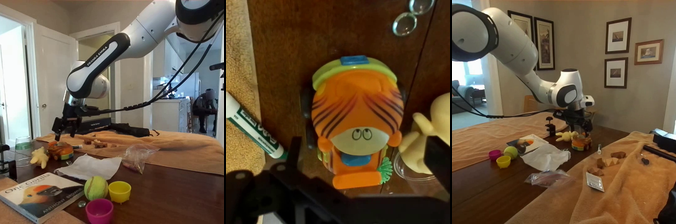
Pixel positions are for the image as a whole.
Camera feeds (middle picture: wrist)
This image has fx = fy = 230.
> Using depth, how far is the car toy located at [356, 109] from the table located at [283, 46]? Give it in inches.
Approximately 3.2 inches
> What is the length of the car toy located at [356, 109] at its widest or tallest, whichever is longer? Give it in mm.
Approximately 125 millimetres
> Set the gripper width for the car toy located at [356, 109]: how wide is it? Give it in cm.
Approximately 7.1 centimetres
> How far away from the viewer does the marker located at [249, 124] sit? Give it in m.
Approximately 0.222 metres
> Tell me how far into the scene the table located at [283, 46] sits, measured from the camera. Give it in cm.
Approximately 18.9 centimetres
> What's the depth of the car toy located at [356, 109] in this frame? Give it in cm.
Approximately 17.0 centimetres
